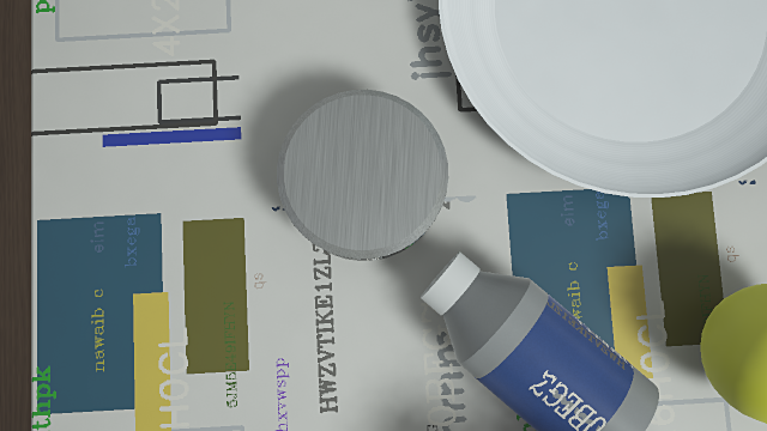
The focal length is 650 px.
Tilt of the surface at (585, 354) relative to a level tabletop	31 deg
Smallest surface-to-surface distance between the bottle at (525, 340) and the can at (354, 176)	1.9 cm
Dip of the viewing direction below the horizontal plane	84 deg
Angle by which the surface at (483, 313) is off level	33 deg
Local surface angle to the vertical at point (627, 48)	90 deg
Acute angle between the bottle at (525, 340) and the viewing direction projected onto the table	50 deg
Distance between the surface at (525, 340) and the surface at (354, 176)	11.1 cm
